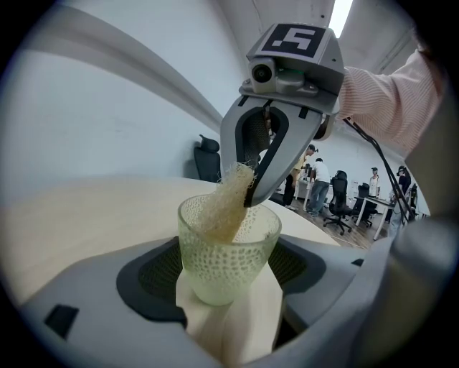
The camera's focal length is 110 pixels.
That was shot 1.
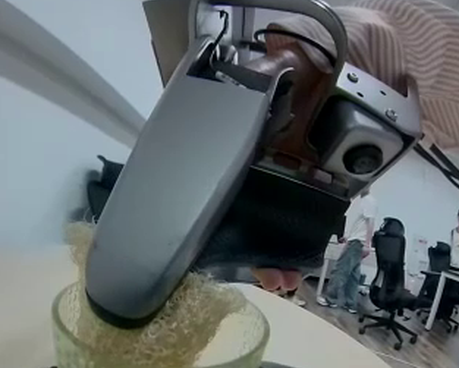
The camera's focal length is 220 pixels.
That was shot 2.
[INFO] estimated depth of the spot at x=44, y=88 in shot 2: 27.0 in
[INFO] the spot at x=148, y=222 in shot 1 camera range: 7.1 in
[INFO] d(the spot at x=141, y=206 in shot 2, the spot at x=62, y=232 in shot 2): 39.7 in
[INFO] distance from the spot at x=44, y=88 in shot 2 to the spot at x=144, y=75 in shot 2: 27.4 in
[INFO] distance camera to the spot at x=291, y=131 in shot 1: 3.0 in
